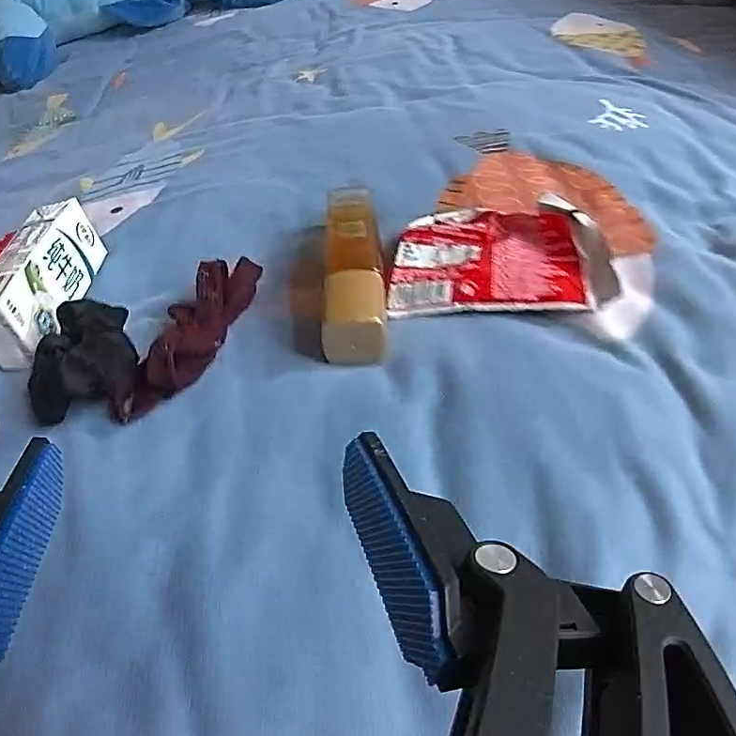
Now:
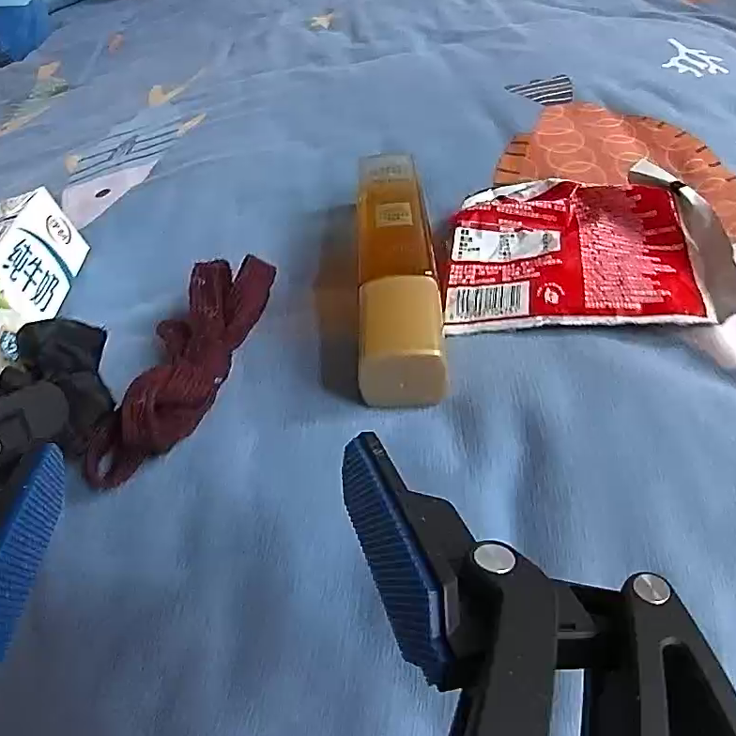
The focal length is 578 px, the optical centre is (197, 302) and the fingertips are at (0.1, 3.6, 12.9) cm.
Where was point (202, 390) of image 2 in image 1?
[208, 346]
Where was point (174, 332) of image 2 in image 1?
[182, 312]
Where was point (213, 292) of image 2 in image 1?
[215, 281]
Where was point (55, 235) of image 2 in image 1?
[83, 238]
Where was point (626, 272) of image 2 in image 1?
[528, 275]
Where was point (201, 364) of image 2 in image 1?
[206, 330]
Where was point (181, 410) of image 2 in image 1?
[192, 360]
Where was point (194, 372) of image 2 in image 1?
[202, 334]
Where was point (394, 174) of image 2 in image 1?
[355, 201]
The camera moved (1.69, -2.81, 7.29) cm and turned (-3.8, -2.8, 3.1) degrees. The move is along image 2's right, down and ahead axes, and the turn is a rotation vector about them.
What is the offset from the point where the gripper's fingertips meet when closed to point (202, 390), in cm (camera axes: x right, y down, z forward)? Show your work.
Match in image 1: (208, 346)
Lens distortion: small
Without the rotation = (208, 346) rotated by (3.8, 2.8, -3.1) degrees = (238, 306)
Disparity in y = 306 - 390 = -84 px
Pixels from centre = 306 - 302 = 4 px
Depth = (focal length · move down - pixels from centre · move ahead) / disparity = (578 · (-2.81) - 4 · 7.29) / (-84) = (-1624.18 - 29.16) / (-84) = -1653.34 / (-84) = 19.7 cm
Right of the camera = (x - centre x) · depth / focal length = (202 - 197) · 19.7 / 578 = 0.2 cm
Down from the camera = (y - centre y) · depth / focal length = (390 - 302) · 19.7 / 578 = 3.0 cm
Offset = (right, down, depth) - fingertips = (0.2, 3.0, 19.7) - (0.1, 3.6, 12.9) = (0.1, -0.6, 6.8) cm
Between the fingers? no
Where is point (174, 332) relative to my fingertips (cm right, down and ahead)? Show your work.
Match in image 1: (182, 312)
Lens distortion: small
Without the rotation = (182, 312) rotated by (3.8, 2.8, -3.1) degrees = (210, 274)
Disparity in y = 274 - 332 = -58 px
Pixels from centre = 274 - 302 = -28 px
Depth = (focal length · move down - pixels from centre · move ahead) / disparity = (578 · (-2.81) - (-28) · 7.29) / (-58) = (-1624.18 - (-204.12)) / (-58) = -1420.06 / (-58) = 24.5 cm
Right of the camera = (x - centre x) · depth / focal length = (174 - 197) · 24.5 / 578 = -1.0 cm
Down from the camera = (y - centre y) · depth / focal length = (332 - 302) · 24.5 / 578 = 1.3 cm
Offset = (right, down, depth) - fingertips = (-1.0, 1.3, 24.5) - (0.1, 3.6, 12.9) = (-1.1, -2.3, 11.6) cm
Between the fingers? no
